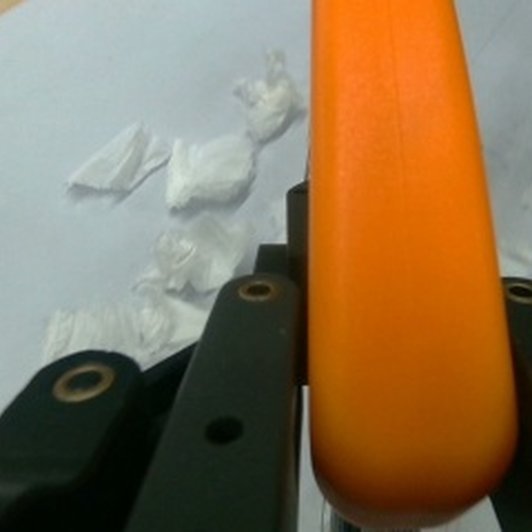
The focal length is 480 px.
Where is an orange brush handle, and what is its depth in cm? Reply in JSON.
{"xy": [413, 408], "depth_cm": 6.4}
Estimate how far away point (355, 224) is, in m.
0.073
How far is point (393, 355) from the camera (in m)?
0.066
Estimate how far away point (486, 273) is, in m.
0.072
